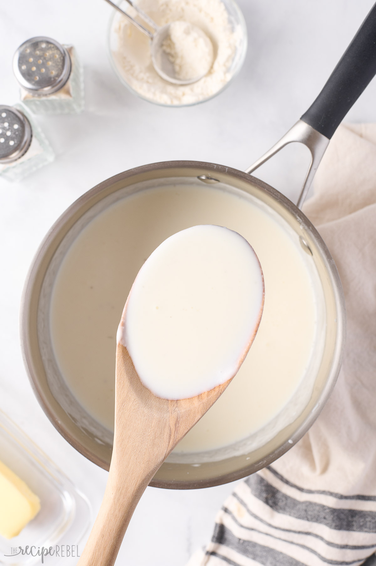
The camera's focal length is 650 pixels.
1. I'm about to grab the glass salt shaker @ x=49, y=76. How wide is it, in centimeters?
4.7cm.
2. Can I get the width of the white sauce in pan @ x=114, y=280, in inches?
7.3in.
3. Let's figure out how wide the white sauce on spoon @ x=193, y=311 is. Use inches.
3.1in.
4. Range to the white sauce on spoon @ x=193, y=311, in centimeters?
38.5cm.
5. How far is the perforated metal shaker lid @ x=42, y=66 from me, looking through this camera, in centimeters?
46.1cm.
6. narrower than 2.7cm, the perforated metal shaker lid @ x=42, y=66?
No.
